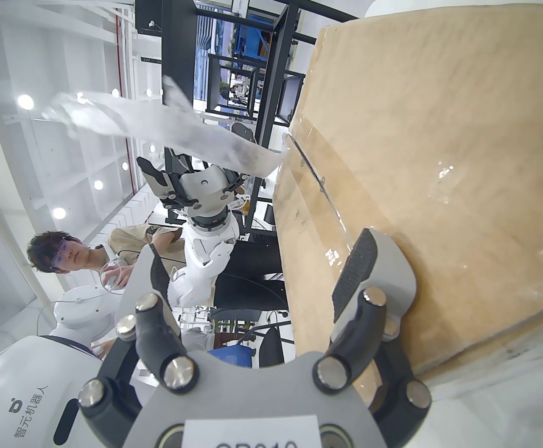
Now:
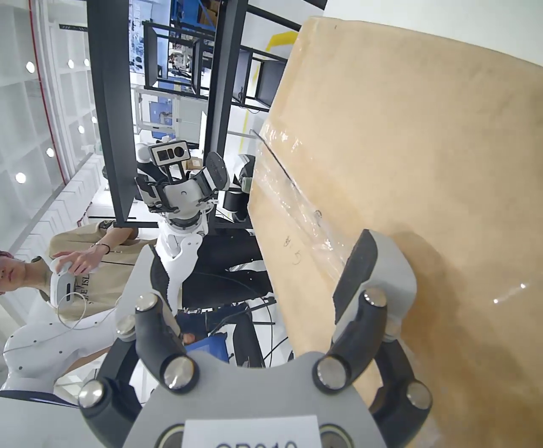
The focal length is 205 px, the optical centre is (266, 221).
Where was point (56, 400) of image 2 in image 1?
[90, 355]
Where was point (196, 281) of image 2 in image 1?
[226, 283]
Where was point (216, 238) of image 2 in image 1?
[251, 244]
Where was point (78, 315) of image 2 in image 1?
hidden
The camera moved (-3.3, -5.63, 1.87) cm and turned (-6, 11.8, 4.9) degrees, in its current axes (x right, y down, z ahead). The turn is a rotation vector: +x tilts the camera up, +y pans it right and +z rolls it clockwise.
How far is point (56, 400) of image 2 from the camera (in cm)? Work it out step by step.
Same point in image 1: (90, 355)
Lens distortion: too large to triangulate
Depth ≈ 32.8 cm
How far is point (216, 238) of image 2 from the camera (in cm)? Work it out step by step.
Same point in image 1: (251, 244)
Lens distortion: small
Corrected for the turn = (251, 244) rotated by (6, -11.8, -4.9) degrees = (209, 226)
Parallax in y = 226 − 238 = -12 px
Pixels from centre = 226 − 221 = 5 px
Depth = (focal length × move down − pixels from centre × move ahead) ÷ parallax = (205 × (-5.63) − 5 × 1.87) ÷ (-12) = (-1154.15 − 9.35) ÷ (-12) = -1163.5 ÷ (-12) = 97.0 cm
